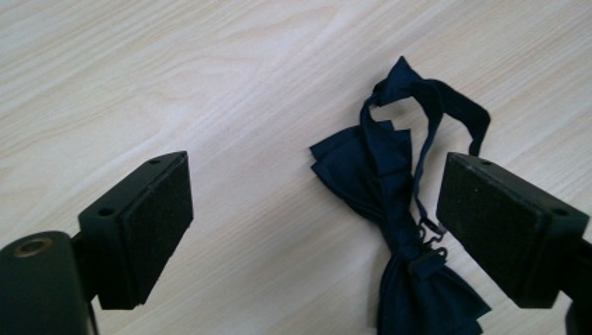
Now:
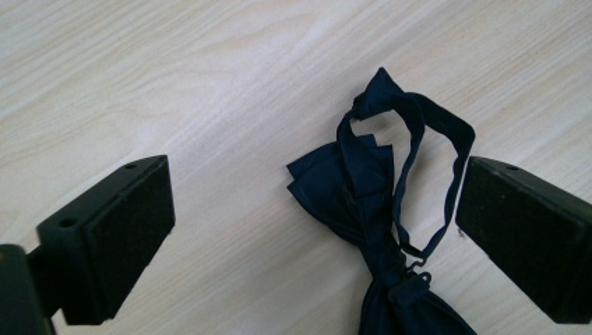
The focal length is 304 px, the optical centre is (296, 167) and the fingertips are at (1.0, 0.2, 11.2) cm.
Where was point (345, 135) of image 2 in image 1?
[367, 119]
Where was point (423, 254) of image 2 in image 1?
[440, 230]
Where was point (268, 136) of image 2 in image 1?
[292, 119]
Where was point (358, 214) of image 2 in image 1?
[379, 192]
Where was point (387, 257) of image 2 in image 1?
[406, 233]
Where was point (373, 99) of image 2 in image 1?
[395, 85]
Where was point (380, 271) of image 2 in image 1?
[400, 246]
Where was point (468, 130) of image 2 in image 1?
[484, 115]
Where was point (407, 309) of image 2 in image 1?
[424, 281]
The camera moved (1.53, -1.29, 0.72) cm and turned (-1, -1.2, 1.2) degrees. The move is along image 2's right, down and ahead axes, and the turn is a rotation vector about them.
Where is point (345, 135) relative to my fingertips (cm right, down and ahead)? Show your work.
Match in image 1: (367, 119)
Lens distortion: small
With the camera's turn undone = (367, 119) rotated by (1, 1.2, -1.2) degrees = (373, 112)
Disparity in x = 373 - 345 = 28 px
Pixels from centre = 373 - 296 = 77 px
Depth = (focal length * move right - pixels from centre * move ahead) / disparity = (304 * 1.53 - 77 * 0.72) / 28 = (465.12 - 55.44) / 28 = 409.68 / 28 = 14.6 cm
Right of the camera = (x - centre x) * depth / focal length = (345 - 296) * 14.6 / 304 = 2.4 cm
Down from the camera = (y - centre y) * depth / focal length = (135 - 167) * 14.6 / 304 = -1.5 cm
From the fingertips = (right, down, depth) - fingertips = (2.4, -1.5, 14.6) - (1.0, 0.2, 11.2) = (1.4, -1.7, 3.4) cm
Would the fingertips close on that exact spot? no
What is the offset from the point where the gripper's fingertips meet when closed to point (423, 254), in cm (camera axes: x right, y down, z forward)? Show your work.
Match in image 1: (440, 230)
Lens distortion: small
With the camera's turn undone = (440, 230) rotated by (1, 1.2, -1.2) degrees = (449, 222)
Disparity in y = 222 - 254 = -32 px
Pixels from centre = 222 - 167 = 55 px
Depth = (focal length * move down - pixels from centre * move ahead) / disparity = (304 * (-1.29) - 55 * 0.72) / (-32) = (-392.16 - 39.6) / (-32) = -431.76 / (-32) = 13.5 cm
Right of the camera = (x - centre x) * depth / focal length = (423 - 296) * 13.5 / 304 = 5.6 cm
Down from the camera = (y - centre y) * depth / focal length = (254 - 167) * 13.5 / 304 = 3.9 cm
From the fingertips = (right, down, depth) - fingertips = (5.6, 3.9, 13.5) - (1.0, 0.2, 11.2) = (4.6, 3.7, 2.3) cm
Would the fingertips close on that exact spot? no
